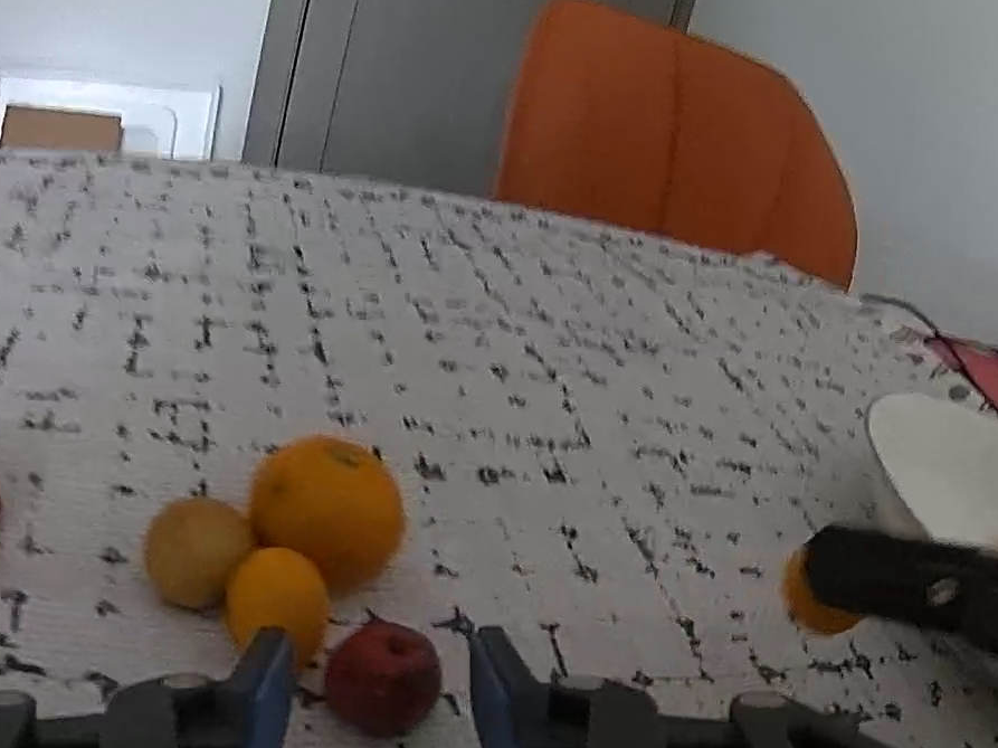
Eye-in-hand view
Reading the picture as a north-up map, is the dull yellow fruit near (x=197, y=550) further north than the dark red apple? yes
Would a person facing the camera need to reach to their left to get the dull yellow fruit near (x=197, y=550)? no
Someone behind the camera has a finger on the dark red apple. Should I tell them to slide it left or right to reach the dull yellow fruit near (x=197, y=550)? left
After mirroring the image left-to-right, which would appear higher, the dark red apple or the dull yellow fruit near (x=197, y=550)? the dull yellow fruit
